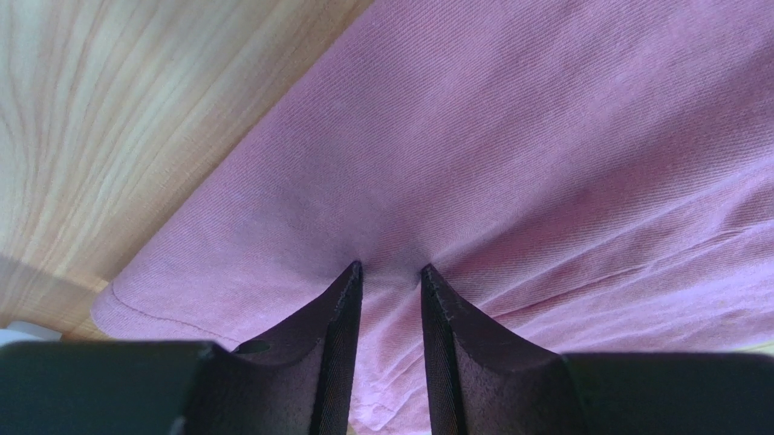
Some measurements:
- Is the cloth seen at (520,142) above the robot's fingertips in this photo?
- yes
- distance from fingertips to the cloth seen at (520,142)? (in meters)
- ~0.069m
